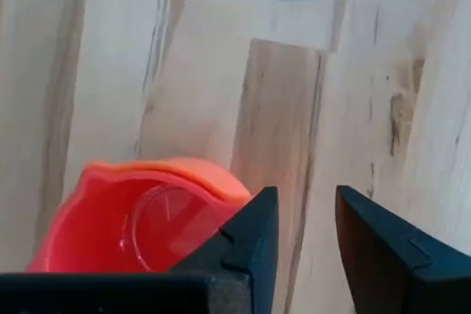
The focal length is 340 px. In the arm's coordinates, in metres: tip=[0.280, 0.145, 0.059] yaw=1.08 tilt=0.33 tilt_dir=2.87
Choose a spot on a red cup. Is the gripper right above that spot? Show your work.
Red cup: at (145, 227)
Going straight down, the gripper lands at: (308, 171)
Gap right in the image ≈ -0.084 m
Gap up in the image ≈ -0.029 m
Image right, in the arm's axes = (cos(yaw), sin(yaw)) = (cos(1.08), sin(1.08)) = (0.471, 0.882)
Image up, in the arm's axes = (-sin(yaw), cos(yaw)) = (-0.882, 0.471)
Move = gap right * image right + gap up * image up = -0.084 * (0.471, 0.882) + (-0.029) * (-0.882, 0.471) = (-0.014, -0.088) m
New position = tip + move = (0.280, 0.145) + (-0.014, -0.088) = (0.266, 0.057) m
Length of the move = sqrt((-0.014)^2 + (-0.088)^2) = 0.089 m
Lined up (within 0.02 m)? 0.089 >= 0.02, so no
